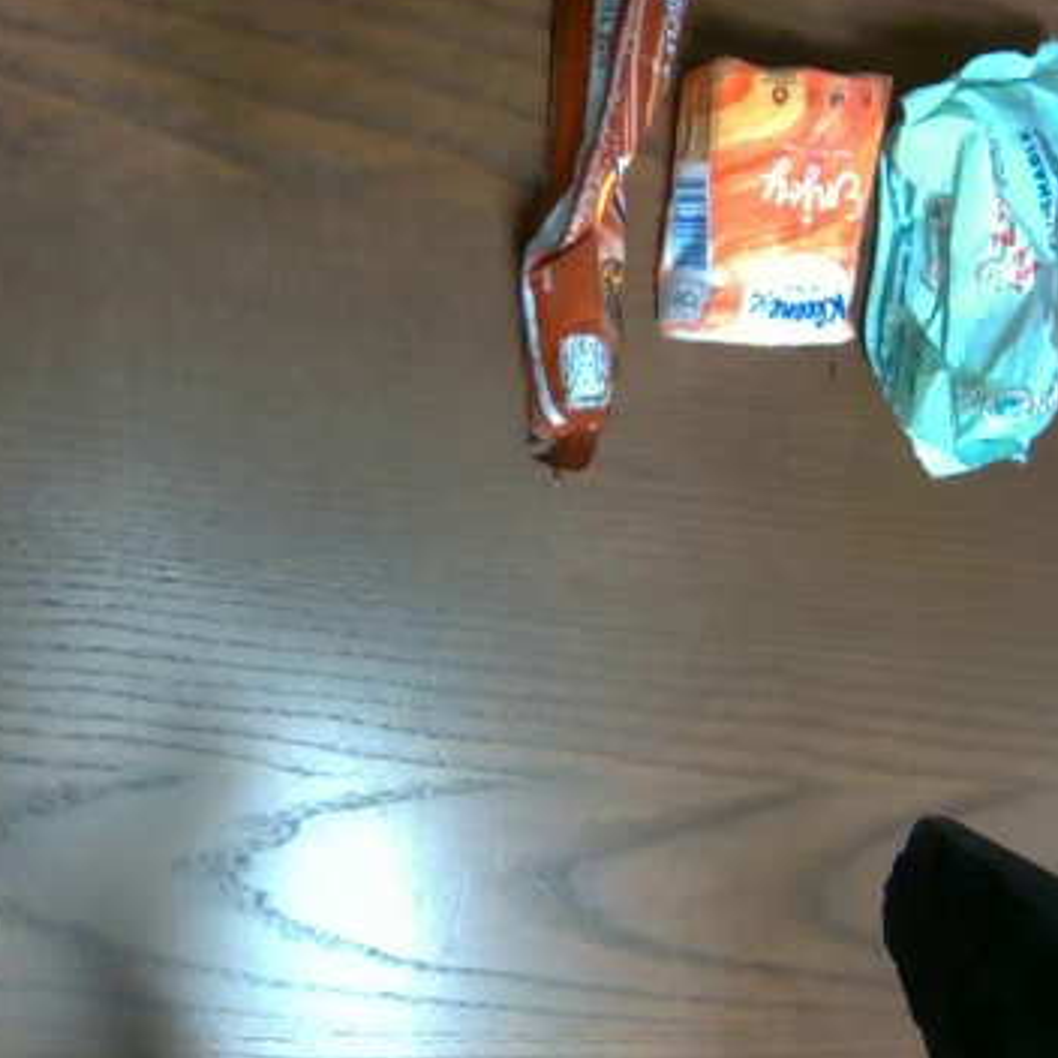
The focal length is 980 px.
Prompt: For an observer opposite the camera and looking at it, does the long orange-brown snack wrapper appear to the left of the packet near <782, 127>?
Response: no

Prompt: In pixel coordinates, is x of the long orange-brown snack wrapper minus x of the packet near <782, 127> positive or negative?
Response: negative

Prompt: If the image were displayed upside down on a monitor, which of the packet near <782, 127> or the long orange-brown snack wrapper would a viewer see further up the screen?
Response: the long orange-brown snack wrapper

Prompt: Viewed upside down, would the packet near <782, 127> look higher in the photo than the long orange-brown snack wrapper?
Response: no

